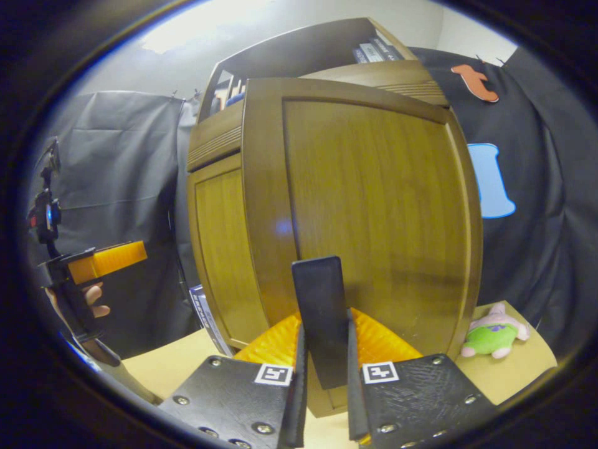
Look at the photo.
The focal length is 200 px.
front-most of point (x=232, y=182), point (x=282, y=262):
Point (x=282, y=262).
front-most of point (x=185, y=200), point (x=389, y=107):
Point (x=389, y=107).
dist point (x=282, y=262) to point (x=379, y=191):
10.7 cm.
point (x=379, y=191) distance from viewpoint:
16.3 cm.
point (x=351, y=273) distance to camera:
15.9 cm.
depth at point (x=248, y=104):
13.6 cm.
